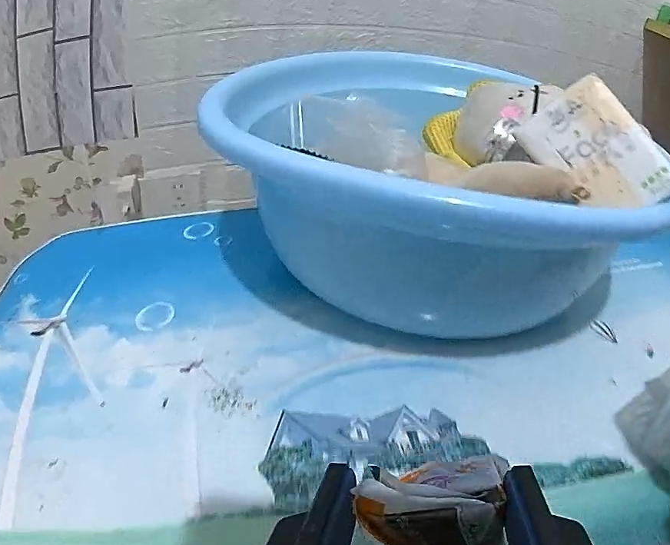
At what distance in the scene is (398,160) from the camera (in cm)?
19.5

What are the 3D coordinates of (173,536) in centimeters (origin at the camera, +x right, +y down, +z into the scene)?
(-6.1, 8.8, 14.1)

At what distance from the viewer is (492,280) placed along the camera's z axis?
0.17 meters

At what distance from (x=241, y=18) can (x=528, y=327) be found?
0.65m

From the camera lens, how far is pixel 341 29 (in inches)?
26.72

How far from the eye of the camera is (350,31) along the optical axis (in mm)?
684

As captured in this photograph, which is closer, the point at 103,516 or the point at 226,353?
the point at 103,516

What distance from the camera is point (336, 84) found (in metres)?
0.31

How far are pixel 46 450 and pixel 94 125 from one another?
27.09 inches

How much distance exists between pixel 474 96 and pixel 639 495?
235 millimetres

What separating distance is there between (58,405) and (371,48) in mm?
689

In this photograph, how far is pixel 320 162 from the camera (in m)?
0.15

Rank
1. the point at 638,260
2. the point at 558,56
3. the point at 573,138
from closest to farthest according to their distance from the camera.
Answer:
1. the point at 573,138
2. the point at 638,260
3. the point at 558,56

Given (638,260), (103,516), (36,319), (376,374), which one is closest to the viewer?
(103,516)

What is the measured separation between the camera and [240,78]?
0.822 ft

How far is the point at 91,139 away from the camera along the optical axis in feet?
2.34

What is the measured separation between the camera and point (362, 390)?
196mm

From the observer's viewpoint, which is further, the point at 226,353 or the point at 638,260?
the point at 638,260

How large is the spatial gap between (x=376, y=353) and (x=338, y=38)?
0.63m

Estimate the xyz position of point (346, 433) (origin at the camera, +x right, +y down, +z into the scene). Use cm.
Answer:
(0.4, 6.3, 17.8)

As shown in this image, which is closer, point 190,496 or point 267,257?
point 190,496

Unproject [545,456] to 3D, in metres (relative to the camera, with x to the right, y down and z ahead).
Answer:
(0.085, 0.074, 0.167)

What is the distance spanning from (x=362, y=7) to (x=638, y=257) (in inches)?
22.45
